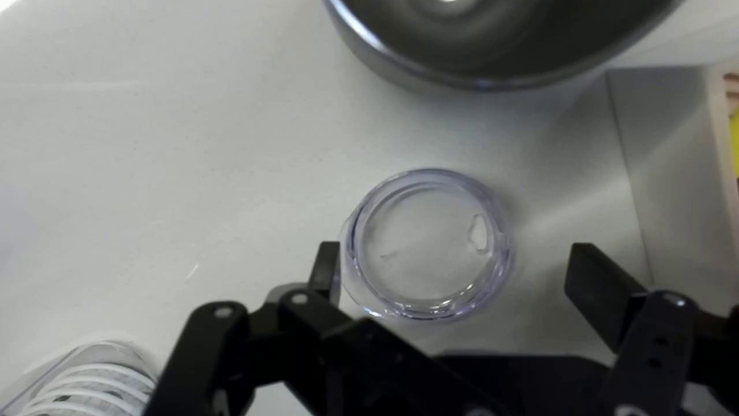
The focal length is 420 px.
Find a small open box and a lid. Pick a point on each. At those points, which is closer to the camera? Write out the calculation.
Small open box: pixel (680, 191), depth ≈ 15.8 cm
Lid: pixel (455, 256), depth ≈ 20.7 cm
Depths: 15.8 < 20.7
Closer: small open box
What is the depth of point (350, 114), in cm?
19.0
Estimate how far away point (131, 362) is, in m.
0.232
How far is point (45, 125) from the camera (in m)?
0.198
